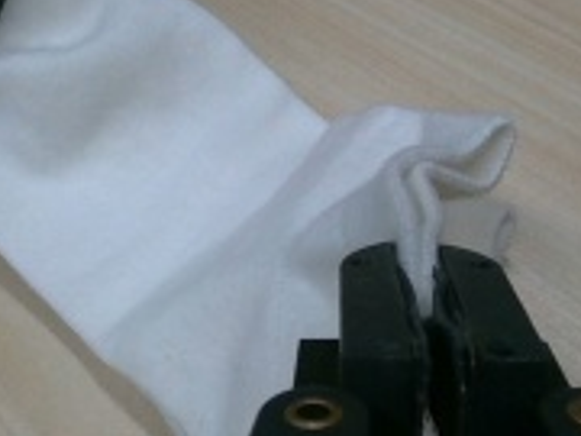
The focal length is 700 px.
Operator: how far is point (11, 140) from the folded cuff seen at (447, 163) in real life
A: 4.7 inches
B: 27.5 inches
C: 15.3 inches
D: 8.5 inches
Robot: A
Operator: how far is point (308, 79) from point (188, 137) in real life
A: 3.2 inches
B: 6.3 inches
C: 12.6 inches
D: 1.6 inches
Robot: D
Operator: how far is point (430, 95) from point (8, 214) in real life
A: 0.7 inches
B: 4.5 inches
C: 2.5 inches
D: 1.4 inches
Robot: B
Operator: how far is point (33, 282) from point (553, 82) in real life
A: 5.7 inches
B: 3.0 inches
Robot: A
